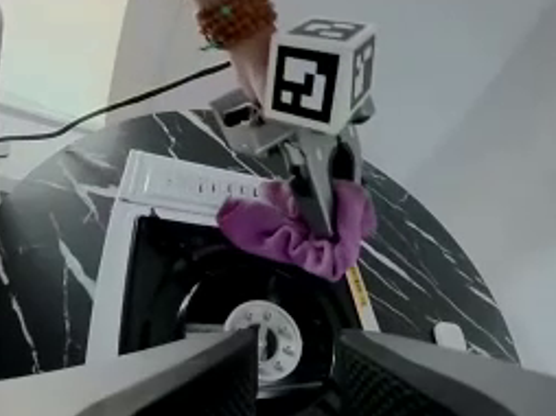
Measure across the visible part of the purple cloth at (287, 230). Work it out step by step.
True size ≈ 14.6 cm
Opposite edges: (222, 230), (373, 230)
Size in the image = 373 − 222 = 151 px
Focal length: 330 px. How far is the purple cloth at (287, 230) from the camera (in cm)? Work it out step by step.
Distance = focal length × true size ÷ size in the image = 330 × 14.6 ÷ 151 = 31.9 cm
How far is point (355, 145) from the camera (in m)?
0.341
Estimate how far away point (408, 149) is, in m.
1.142
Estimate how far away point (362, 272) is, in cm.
47.7
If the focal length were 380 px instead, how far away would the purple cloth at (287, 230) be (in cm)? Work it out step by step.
Distance = focal length × true size ÷ size in the image = 380 × 14.6 ÷ 151 = 36.7 cm
